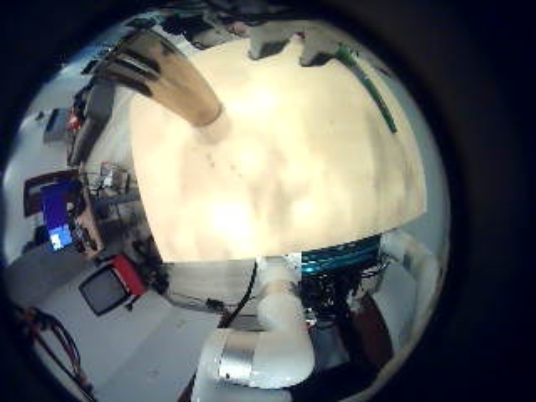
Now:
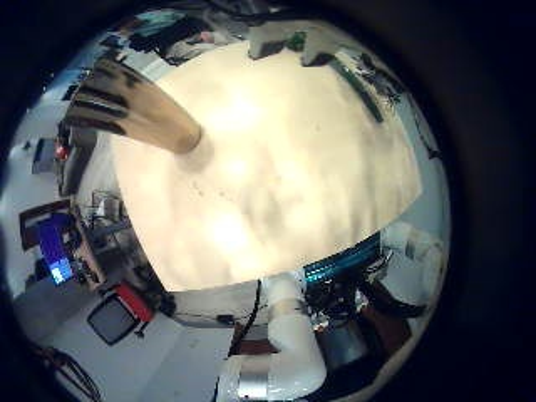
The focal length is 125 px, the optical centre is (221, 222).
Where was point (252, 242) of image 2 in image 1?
[255, 219]
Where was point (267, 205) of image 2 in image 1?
[275, 186]
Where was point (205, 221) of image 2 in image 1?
[212, 194]
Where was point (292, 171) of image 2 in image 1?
[303, 158]
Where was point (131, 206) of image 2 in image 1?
[143, 170]
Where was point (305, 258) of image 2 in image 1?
[305, 244]
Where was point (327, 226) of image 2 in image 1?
[330, 217]
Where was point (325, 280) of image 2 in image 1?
[320, 275]
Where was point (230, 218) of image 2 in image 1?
[237, 193]
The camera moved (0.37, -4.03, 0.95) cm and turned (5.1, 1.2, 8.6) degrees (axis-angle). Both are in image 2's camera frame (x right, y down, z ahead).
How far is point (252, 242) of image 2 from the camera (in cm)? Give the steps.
Same point in image 1: (255, 219)
Lens distortion: small
Corrected for the turn = (255, 219) rotated by (-5.1, -1.2, -8.6) degrees = (252, 225)
Parallax in y = 225 - 242 = -17 px
Pixels from centre = 225 - 222 = 3 px
Depth = (focal length × move down - pixels from centre × move ahead) / parallax = (125 × (-4.03) - 3 × 0.95) / (-17) = (-503.75 - 2.85) / (-17) = -506.6 / (-17) = 29.8 cm
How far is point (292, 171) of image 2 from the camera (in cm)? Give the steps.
Same point in image 1: (303, 158)
Lens distortion: too large to triangulate
Estimated depth ≈ 24.6 cm
